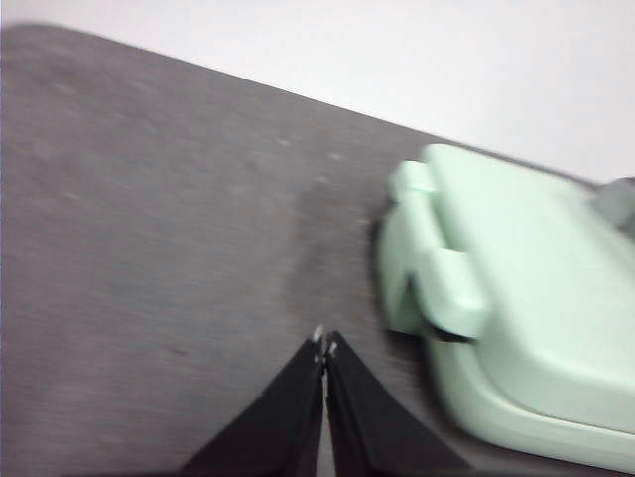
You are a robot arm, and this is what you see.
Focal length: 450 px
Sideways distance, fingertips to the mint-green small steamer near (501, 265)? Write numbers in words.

Right ten centimetres

